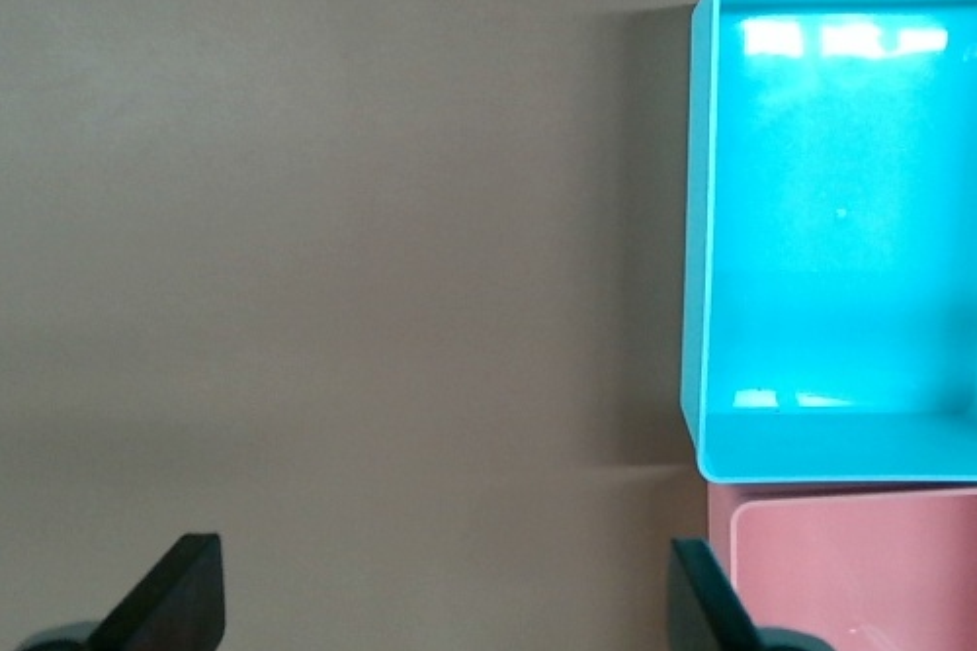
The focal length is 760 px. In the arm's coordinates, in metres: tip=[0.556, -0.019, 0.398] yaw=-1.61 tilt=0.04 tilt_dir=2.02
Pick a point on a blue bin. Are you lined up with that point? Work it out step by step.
Blue bin: pixel (850, 444)
Spot straight below the gripper: (502, 290)
Error right in the image ≈ 0.239 m
Error up in the image ≈ -0.105 m
Image right, in the arm's axes = (cos(yaw), sin(yaw)) = (cos(-1.61), sin(-1.61)) = (-0.039, -0.999)
Image up, in the arm's axes = (-sin(yaw), cos(yaw)) = (0.999, -0.039)
Move = error right · image right + error up · image up = 0.239 · (-0.039, -0.999) + (-0.105) · (0.999, -0.039) = (-0.114, -0.235) m
Goal = tip + move = (0.556, -0.019) + (-0.114, -0.235) = (0.442, -0.254) m
Distance to move = √((-0.114)² + (-0.235)²) = 0.261 m
Lined up (within 0.02 m)? 0.261 ≥ 0.02, so no
